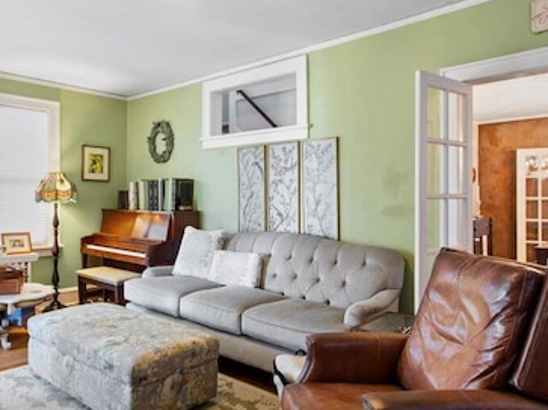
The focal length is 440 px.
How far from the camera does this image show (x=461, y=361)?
1.65 m

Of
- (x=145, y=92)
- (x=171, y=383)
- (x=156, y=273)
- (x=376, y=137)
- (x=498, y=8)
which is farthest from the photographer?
(x=145, y=92)

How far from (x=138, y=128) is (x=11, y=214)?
1777mm

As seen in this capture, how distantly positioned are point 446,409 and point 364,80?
274 centimetres

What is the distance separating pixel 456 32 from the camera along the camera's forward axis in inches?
121

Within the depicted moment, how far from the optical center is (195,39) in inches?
143

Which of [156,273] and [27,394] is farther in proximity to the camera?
[156,273]

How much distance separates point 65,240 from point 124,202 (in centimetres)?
82

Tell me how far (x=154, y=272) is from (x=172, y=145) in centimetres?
163

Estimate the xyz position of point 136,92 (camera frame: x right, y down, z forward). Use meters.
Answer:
(-1.71, -1.40, 5.42)

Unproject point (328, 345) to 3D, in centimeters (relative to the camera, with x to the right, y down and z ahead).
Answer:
(23, 61, 193)

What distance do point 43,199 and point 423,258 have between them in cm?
365

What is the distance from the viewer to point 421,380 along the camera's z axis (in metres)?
1.78

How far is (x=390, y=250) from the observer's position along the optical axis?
3.29 meters

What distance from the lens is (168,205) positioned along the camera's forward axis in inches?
189

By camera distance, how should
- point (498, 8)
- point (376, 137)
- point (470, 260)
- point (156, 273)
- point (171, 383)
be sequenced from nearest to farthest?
point (470, 260) < point (171, 383) < point (498, 8) < point (376, 137) < point (156, 273)

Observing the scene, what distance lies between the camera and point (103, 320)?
285 centimetres

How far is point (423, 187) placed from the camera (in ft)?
8.41

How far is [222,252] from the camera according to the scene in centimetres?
399

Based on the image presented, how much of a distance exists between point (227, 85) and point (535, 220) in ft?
17.3

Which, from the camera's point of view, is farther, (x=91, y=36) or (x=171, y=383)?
(x=91, y=36)

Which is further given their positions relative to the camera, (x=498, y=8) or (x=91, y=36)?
(x=91, y=36)

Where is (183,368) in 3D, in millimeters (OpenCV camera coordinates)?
(-507, 909, 2440)
